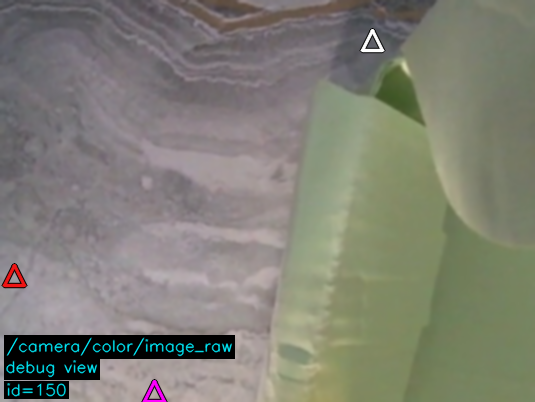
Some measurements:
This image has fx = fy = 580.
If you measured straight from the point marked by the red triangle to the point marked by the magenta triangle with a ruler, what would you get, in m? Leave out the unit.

0.038

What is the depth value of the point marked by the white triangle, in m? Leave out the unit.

0.127

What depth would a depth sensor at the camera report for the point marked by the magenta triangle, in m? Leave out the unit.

0.121

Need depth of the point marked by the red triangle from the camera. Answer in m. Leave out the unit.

0.118

